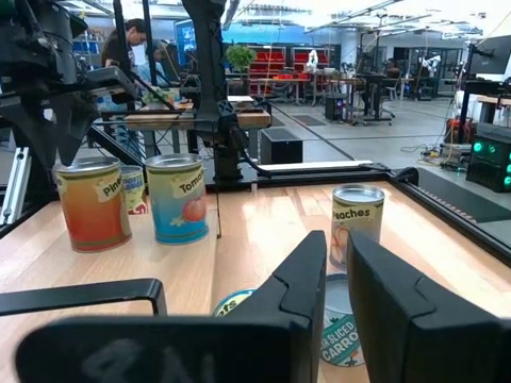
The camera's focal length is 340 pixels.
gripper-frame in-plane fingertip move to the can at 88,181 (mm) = 254 to the left, 68 down
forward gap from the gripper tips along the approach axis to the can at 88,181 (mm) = 264
